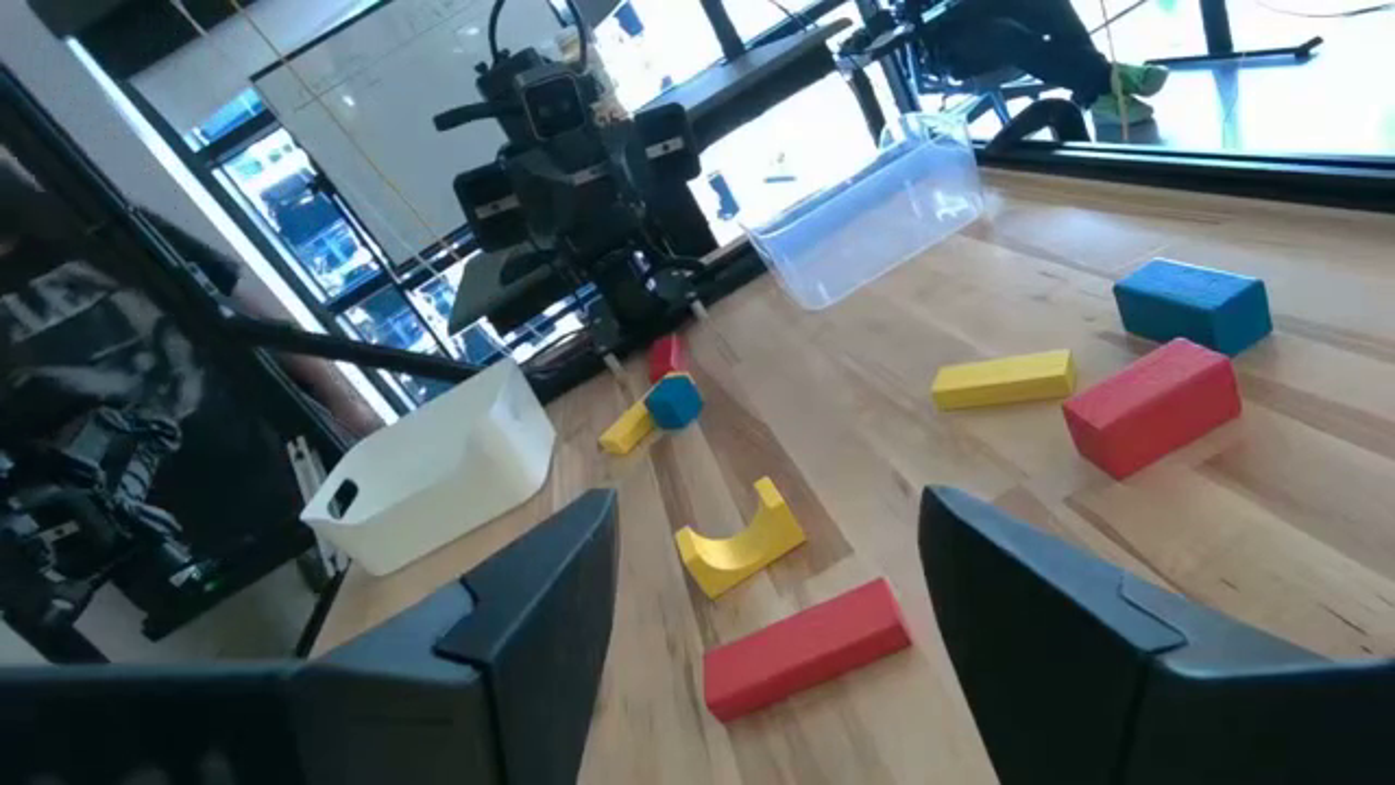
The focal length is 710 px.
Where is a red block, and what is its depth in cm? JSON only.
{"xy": [1149, 411], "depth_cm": 29.2}
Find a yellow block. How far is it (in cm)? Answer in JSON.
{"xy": [729, 559], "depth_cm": 37.5}
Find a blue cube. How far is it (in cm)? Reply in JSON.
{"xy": [1184, 302], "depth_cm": 33.0}
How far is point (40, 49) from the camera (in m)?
2.091
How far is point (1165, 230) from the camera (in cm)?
44.4
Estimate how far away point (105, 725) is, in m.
0.036
